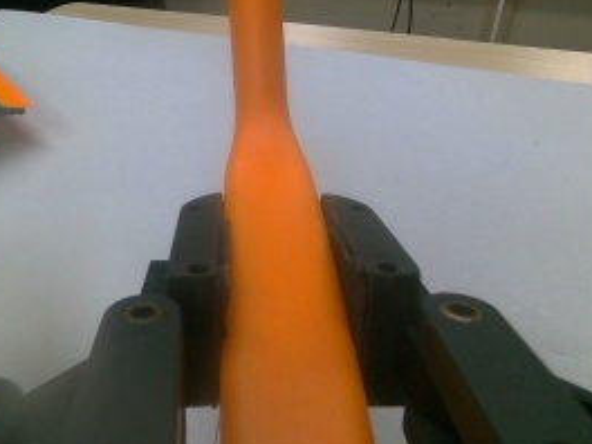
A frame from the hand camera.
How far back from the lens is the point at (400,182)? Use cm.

26.1 cm

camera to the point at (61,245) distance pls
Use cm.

22.7 cm

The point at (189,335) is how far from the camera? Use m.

0.078 m

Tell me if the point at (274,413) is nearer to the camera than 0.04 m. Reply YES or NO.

NO

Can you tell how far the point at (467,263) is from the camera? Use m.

0.218 m

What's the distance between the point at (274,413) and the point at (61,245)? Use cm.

19.2 cm

